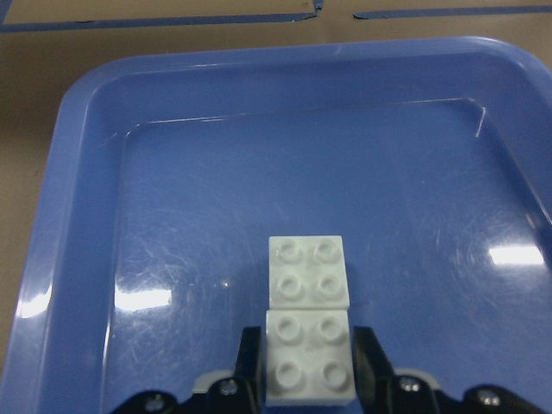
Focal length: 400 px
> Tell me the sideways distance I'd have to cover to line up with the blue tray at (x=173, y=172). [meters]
Left: 0.07 meters
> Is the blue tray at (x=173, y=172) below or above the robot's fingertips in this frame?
Above
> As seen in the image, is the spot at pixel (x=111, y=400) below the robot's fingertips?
Yes
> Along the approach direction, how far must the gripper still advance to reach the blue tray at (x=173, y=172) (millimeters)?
64 millimeters
